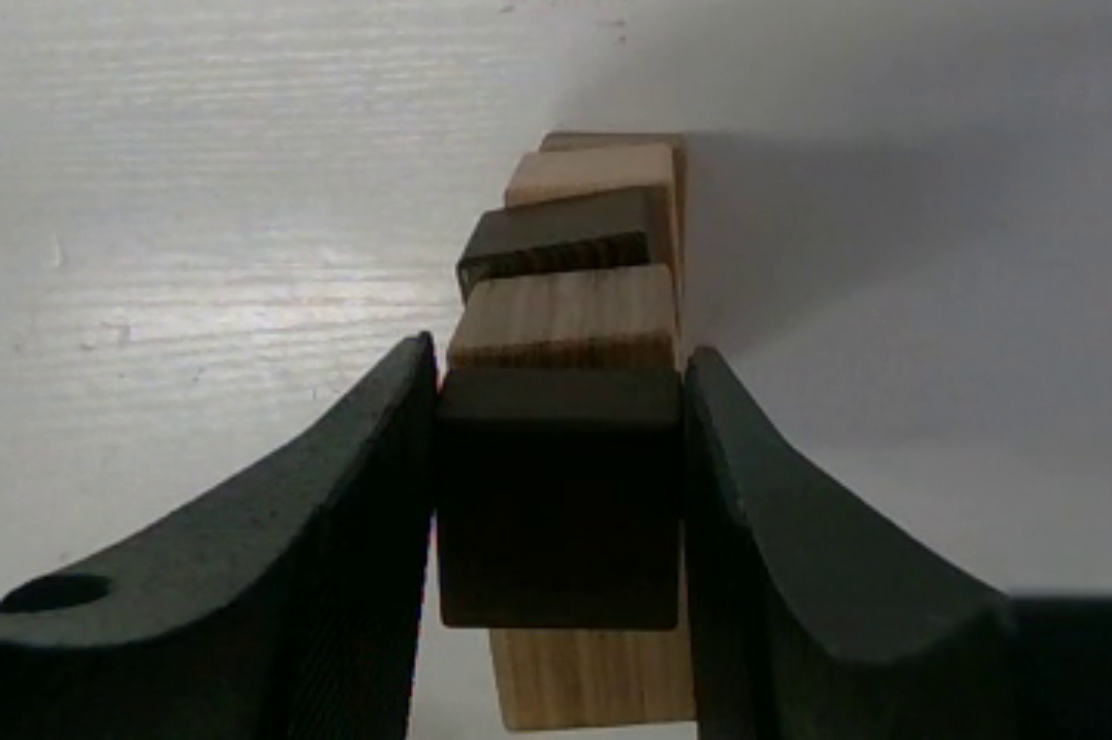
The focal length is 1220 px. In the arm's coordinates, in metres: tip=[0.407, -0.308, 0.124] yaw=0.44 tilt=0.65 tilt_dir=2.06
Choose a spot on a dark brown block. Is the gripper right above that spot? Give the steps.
Dark brown block: at (556, 456)
Where the gripper would land: (560, 359)
Offset right in the picture ~ 0.000 m
Offset up in the picture ~ -0.007 m
Picture right, in the arm's axes = (cos(yaw), sin(yaw)) = (cos(0.44), sin(0.44)) = (0.905, 0.426)
Picture up, in the arm's axes = (-sin(yaw), cos(yaw)) = (-0.426, 0.905)
Move = offset right * picture right + offset up * picture up = 0.000 * (0.905, 0.426) + (-0.007) * (-0.426, 0.905) = (0.003, -0.006) m
Goal = tip + move = (0.407, -0.308) + (0.003, -0.006) = (0.410, -0.314) m
Length of the move = sqrt(0.003**2 + (-0.006)**2) = 0.007 m
Lined up (within 0.02 m)? 0.007 < 0.02, so yes
